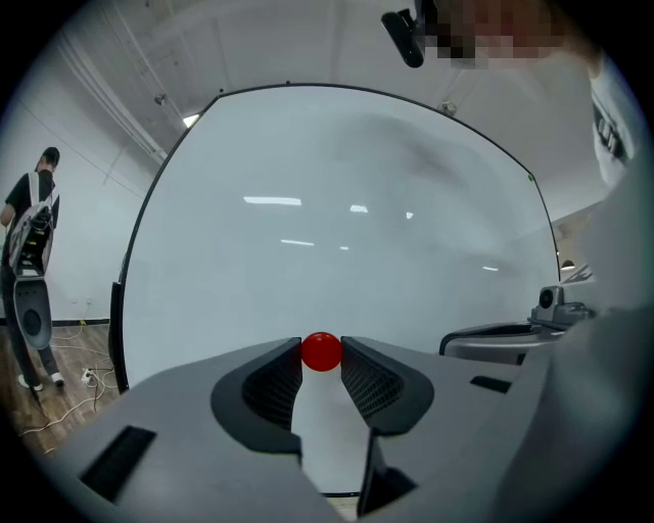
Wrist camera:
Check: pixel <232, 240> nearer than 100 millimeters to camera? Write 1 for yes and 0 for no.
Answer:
0
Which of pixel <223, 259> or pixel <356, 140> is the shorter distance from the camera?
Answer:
Pixel <223, 259>, it seems.
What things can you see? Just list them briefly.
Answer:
Whiteboard, red ball, gripper fingers, two people, backpack-like device, cables, wood-look floor
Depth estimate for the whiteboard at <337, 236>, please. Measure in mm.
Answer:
200 millimeters or so.
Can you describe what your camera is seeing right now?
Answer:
I'm facing a large whiteboard in a room with pale walls, with my gripper's two dark-padded fingers in front of it and a red ball between their tips. On the left, someone wearing a backpack-like device stands on a wood-look floor near some loose cables. Another person, with a blurred-out face, is partly visible at the upper right.
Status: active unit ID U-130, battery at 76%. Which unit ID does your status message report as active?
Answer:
The active unit ID is U-130.
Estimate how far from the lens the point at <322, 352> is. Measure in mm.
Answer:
About 108 millimeters.
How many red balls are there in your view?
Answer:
There is one red ball.
